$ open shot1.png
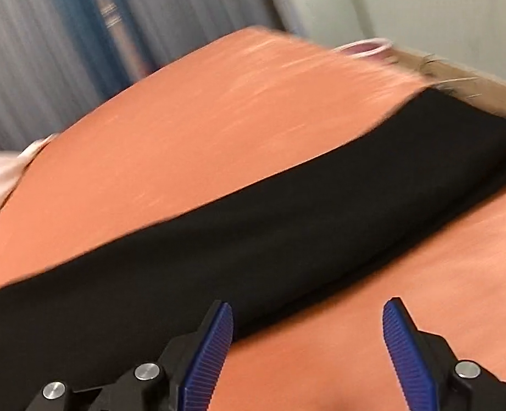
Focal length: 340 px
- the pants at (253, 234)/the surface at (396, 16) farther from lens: the surface at (396, 16)
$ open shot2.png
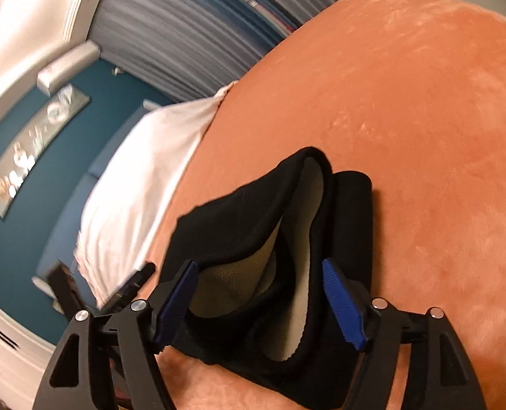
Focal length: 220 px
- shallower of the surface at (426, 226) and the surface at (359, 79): the surface at (426, 226)
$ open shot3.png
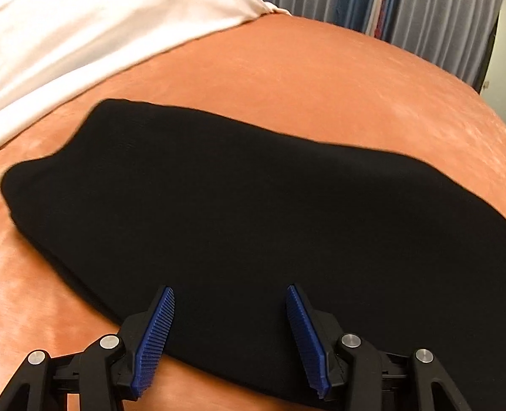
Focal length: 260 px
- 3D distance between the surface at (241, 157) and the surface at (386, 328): 15.0 cm
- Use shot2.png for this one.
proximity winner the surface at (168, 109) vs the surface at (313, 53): the surface at (313, 53)
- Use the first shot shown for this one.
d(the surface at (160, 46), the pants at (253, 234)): 203.7 cm
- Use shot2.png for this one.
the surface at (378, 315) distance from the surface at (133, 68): 299.0 cm
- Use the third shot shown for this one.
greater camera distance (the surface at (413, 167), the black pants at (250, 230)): the surface at (413, 167)
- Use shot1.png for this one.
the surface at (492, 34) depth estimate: 96.7 cm
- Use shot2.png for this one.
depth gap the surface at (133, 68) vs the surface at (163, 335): 189.7 cm
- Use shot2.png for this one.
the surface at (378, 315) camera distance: 6.4 cm
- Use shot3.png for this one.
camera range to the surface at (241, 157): 19.0 cm
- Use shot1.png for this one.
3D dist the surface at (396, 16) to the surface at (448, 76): 52.3 cm
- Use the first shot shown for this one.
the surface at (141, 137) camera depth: 64.4 cm
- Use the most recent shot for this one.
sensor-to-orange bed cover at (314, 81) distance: 39.9 cm
